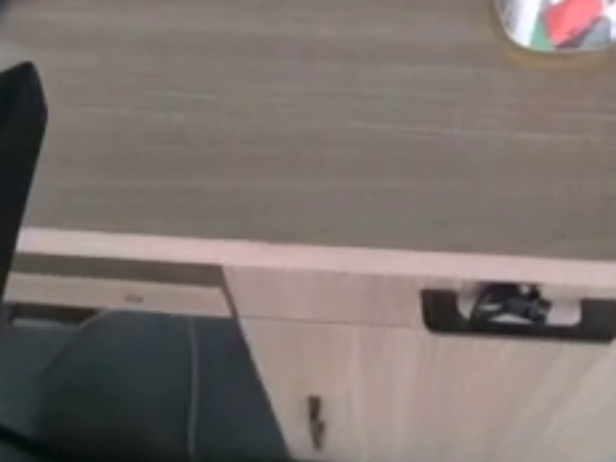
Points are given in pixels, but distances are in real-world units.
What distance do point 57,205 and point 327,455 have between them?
23.22 inches

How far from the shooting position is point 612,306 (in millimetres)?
474

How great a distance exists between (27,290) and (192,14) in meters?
0.21

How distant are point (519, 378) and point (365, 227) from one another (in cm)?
27.0

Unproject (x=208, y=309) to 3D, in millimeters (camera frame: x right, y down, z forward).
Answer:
(-62, 48, 553)

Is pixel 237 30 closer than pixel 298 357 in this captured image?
Yes

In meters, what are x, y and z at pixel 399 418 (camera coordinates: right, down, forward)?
(0.078, 0.157, 0.756)

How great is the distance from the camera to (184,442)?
1.06m

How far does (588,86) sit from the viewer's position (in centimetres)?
43.5

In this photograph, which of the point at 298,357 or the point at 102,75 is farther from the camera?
the point at 298,357

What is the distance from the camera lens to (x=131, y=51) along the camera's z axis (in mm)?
455

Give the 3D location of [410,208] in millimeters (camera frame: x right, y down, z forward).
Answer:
(49, -11, 411)

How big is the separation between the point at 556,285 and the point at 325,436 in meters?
0.44

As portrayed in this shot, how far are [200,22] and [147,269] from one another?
14.1 cm

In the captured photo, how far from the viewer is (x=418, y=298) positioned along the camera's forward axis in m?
0.50

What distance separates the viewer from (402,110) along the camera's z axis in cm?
43.3

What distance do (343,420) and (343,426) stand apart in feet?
0.07

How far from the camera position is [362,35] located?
17.86 inches

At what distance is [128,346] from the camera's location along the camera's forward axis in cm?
111.6

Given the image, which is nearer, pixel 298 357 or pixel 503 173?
pixel 503 173

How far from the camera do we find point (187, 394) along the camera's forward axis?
3.560 ft
